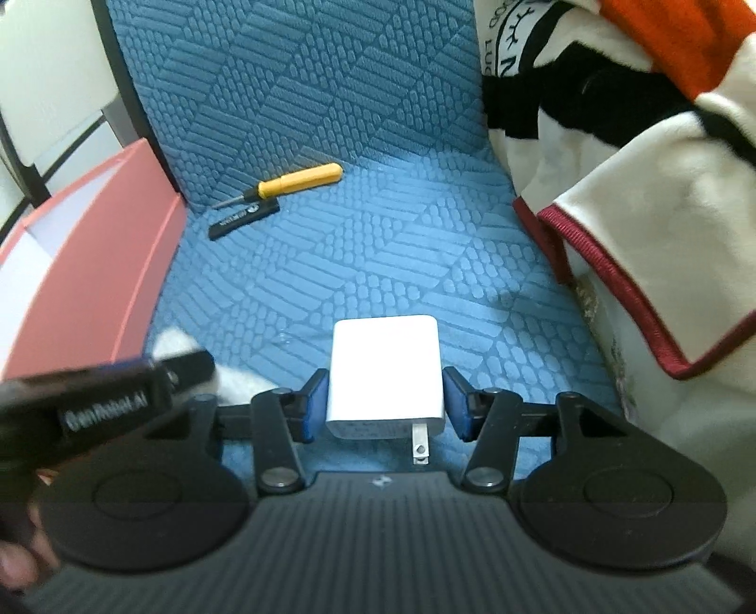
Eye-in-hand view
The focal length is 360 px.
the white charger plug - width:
4.3 cm
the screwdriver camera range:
35.4 cm
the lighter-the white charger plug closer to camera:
the white charger plug
